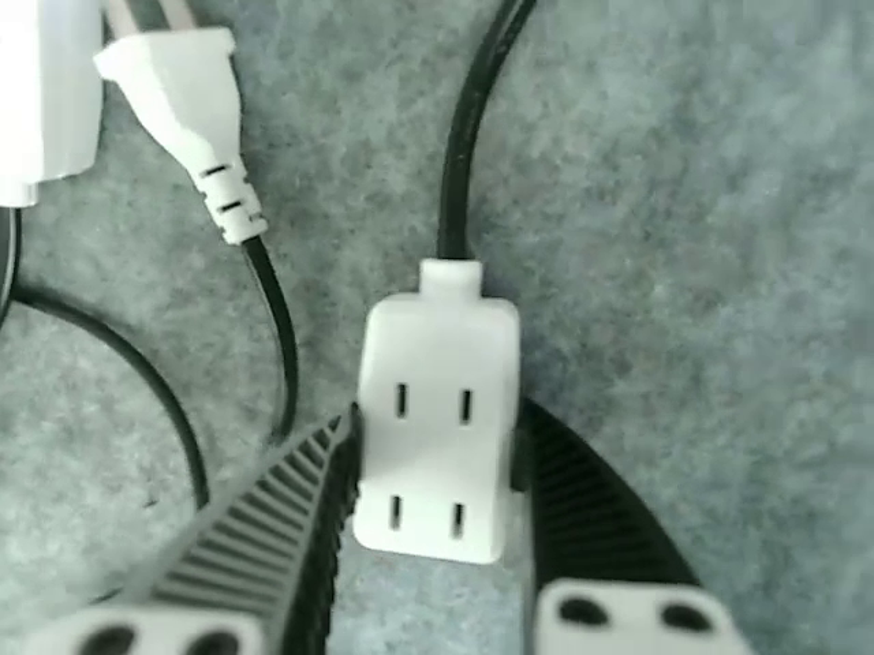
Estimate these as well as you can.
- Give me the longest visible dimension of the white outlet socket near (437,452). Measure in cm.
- 5.5 cm
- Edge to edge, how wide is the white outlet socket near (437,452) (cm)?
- 2.9 cm
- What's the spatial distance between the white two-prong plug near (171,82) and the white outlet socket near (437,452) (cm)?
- 8.0 cm
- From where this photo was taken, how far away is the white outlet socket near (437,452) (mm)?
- 113 mm
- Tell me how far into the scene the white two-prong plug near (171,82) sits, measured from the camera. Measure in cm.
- 10.7 cm
